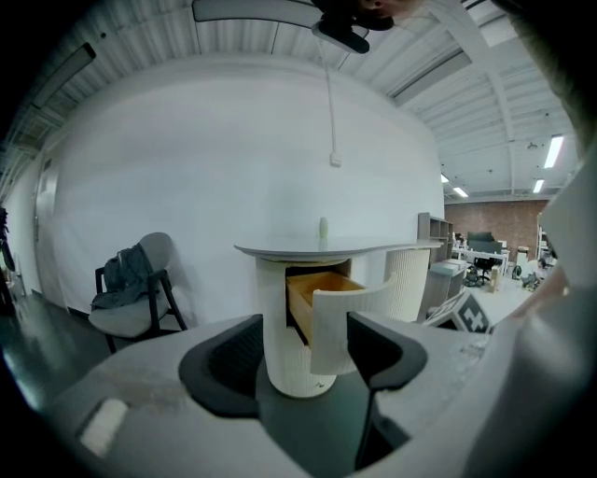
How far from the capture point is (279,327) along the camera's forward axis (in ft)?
1.376

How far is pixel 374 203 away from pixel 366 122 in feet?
2.528

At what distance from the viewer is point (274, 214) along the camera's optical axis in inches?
32.77

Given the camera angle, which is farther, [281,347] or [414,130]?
[414,130]

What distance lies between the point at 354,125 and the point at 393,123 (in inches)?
24.23

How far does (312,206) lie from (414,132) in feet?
5.876

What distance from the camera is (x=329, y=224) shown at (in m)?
0.940

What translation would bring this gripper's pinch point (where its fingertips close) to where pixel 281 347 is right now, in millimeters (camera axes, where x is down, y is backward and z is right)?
(326, -319, -79)

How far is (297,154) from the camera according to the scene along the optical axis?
0.839 m

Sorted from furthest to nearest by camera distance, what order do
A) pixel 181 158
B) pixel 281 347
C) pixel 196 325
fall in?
1. pixel 196 325
2. pixel 181 158
3. pixel 281 347

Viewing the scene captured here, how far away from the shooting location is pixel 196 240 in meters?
0.714

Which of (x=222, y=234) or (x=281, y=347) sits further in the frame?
(x=222, y=234)

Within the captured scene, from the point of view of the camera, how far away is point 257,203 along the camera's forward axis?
799mm

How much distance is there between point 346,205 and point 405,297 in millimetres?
718

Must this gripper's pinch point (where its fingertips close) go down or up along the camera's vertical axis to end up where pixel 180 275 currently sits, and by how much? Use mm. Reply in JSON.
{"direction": "down", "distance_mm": 160}

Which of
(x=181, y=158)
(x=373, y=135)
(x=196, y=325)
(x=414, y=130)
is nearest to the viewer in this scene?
(x=181, y=158)

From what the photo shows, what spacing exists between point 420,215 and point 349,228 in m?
0.938

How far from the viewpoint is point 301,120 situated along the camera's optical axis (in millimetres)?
825

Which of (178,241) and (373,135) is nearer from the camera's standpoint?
(178,241)

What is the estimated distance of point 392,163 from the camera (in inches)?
42.75

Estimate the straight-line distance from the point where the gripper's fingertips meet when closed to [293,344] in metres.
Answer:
0.434

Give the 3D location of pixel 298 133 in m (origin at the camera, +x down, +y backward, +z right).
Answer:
(-0.736, -0.829, -0.015)

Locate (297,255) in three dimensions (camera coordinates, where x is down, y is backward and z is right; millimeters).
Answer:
(29, -292, -8)

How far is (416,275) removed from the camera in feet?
2.215

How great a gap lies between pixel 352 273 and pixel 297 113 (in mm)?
1109

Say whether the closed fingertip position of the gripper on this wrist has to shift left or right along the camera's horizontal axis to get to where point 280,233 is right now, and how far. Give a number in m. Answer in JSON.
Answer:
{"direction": "left", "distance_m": 0.135}

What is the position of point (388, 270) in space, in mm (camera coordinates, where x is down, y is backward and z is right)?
(178, -774, 535)
